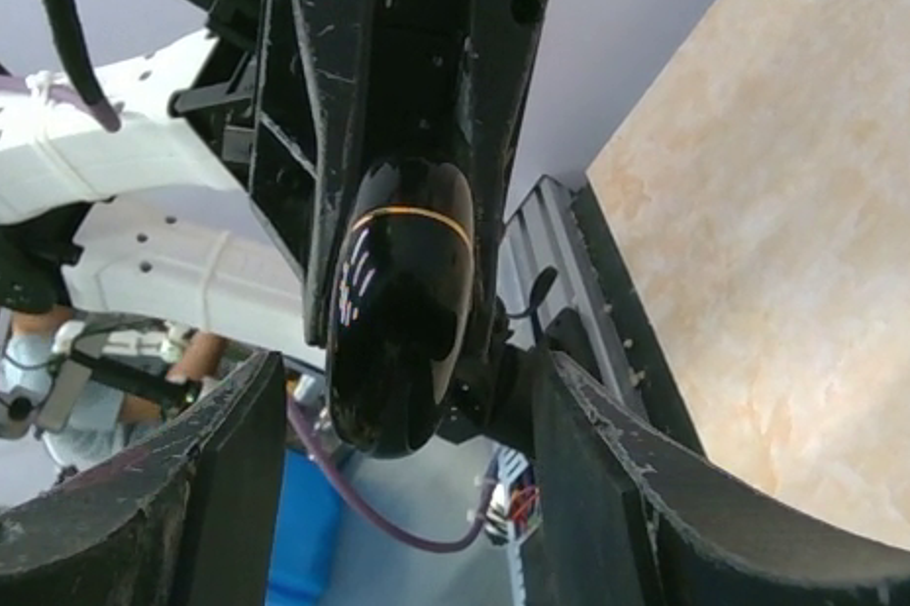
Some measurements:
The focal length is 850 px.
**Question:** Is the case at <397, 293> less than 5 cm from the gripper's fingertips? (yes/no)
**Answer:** Yes

